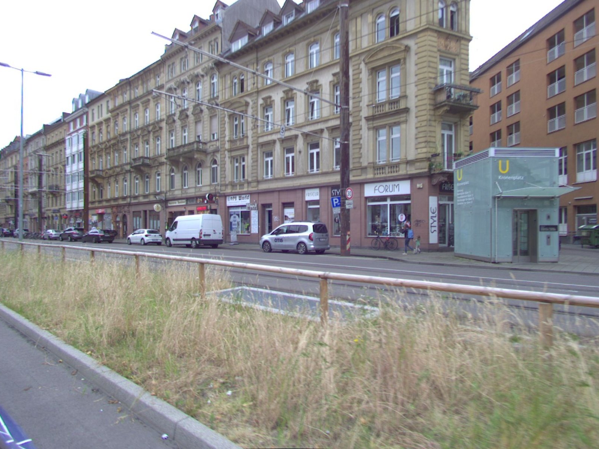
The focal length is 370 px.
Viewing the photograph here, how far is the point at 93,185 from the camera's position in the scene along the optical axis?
52.3m

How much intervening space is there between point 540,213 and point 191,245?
21137 mm

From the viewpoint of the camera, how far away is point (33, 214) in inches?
2757

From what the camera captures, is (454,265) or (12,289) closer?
(12,289)

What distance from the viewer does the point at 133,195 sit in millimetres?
43759

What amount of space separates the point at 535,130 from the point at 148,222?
38.8m

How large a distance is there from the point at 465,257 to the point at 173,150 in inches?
1126

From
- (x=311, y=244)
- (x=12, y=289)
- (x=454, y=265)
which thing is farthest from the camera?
(x=311, y=244)

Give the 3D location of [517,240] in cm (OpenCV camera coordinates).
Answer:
(887, 62, 1548)

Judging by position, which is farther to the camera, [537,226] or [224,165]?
[224,165]

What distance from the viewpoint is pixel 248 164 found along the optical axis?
3028cm

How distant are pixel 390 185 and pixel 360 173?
218cm

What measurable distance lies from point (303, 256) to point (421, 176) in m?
7.82

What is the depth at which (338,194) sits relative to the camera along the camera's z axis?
21605 mm

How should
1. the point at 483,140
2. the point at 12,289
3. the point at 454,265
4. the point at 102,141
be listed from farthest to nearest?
the point at 102,141
the point at 483,140
the point at 454,265
the point at 12,289

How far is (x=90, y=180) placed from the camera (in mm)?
50261

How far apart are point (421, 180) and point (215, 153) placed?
1942 cm

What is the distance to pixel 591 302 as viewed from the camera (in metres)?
6.96

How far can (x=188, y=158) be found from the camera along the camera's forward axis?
3552cm

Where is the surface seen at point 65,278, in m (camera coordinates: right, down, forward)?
(-5.08, 1.15, 7.98)

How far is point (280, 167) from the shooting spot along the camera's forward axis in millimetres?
27894

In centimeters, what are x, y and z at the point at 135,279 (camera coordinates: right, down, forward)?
(-365, 119, 823)

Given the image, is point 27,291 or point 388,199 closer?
point 27,291
